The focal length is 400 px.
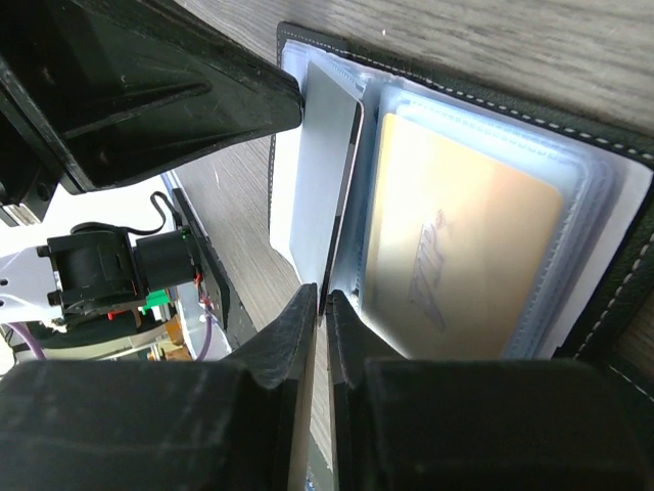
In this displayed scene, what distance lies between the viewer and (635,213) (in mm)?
66

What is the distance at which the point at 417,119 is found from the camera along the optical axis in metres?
0.099

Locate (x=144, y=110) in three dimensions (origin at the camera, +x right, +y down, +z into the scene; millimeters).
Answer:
(-60, -44, 130)

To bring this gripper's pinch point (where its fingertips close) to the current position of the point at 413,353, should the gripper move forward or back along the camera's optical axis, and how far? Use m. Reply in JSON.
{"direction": "back", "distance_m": 0.025}

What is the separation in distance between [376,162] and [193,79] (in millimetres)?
67

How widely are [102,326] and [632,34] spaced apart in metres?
1.583

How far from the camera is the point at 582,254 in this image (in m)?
0.074

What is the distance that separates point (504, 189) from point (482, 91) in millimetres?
25

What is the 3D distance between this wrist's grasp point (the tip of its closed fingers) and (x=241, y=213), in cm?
16.2

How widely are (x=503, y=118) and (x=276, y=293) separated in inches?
7.98

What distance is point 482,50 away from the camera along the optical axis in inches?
3.49

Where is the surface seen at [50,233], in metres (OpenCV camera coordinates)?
(-0.474, -0.019, 0.675)

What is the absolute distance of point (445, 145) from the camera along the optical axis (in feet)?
0.304

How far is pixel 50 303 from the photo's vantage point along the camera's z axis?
0.362 m

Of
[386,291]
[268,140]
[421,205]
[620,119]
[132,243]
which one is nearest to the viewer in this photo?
[620,119]

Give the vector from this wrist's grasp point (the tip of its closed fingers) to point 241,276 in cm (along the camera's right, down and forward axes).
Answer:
(-7.1, 0.9, 19.1)

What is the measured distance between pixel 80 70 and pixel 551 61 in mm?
128

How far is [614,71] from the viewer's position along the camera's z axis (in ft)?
0.222

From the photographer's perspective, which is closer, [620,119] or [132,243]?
[620,119]

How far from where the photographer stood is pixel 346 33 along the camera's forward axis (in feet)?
0.429

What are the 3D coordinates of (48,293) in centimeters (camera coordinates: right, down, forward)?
(-25.7, 4.4, 36.3)

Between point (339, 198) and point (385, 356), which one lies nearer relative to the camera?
point (385, 356)

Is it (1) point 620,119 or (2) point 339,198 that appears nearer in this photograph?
(1) point 620,119

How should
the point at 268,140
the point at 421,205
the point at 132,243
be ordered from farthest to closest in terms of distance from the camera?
the point at 132,243 > the point at 268,140 > the point at 421,205

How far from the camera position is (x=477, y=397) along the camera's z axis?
0.032 meters

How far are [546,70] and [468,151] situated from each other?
0.068ft

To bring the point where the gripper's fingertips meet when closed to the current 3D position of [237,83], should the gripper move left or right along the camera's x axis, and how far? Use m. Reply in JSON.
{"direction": "left", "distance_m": 0.028}
